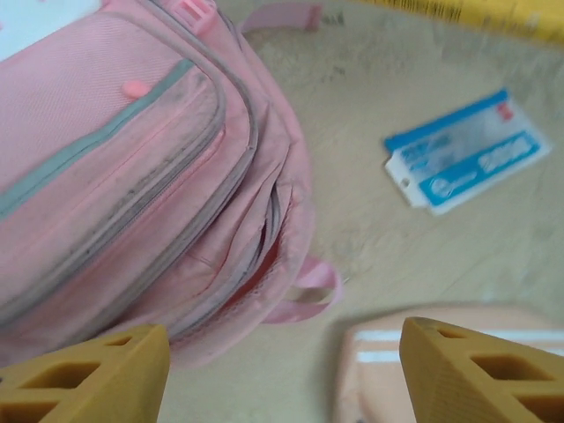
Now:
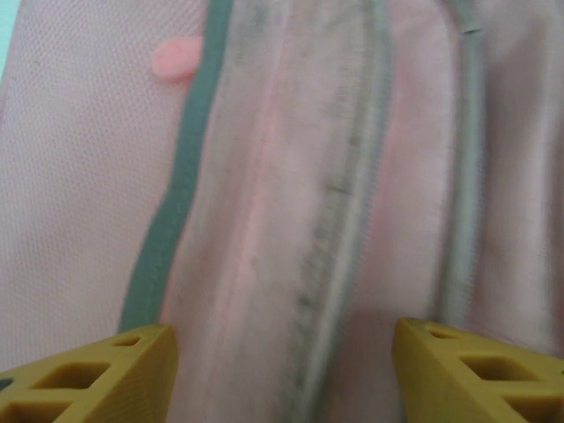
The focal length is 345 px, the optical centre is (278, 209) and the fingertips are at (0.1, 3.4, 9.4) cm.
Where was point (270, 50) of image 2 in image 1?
[175, 109]
